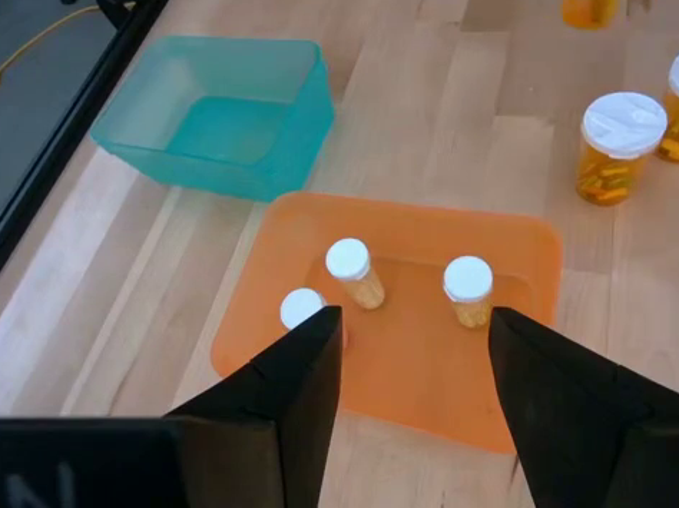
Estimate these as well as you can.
Input: If the round white cap at [469, 272] were moved farther out on its current side of the gripper, which way would it go in the image, left or right?
Output: right
Input: Is the right half of the image free of the round white cap at [469, 272]?
Output: no
